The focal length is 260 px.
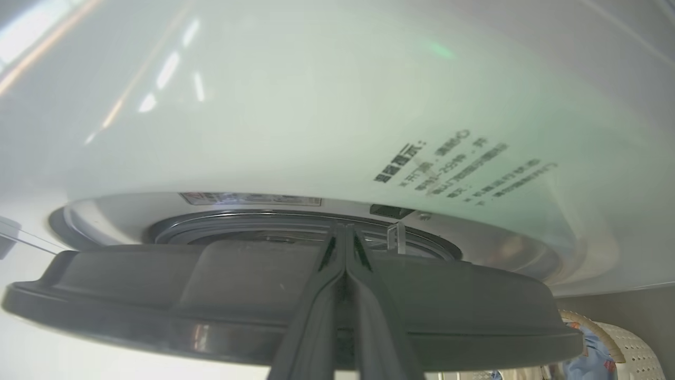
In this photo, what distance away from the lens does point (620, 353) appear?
0.878 feet
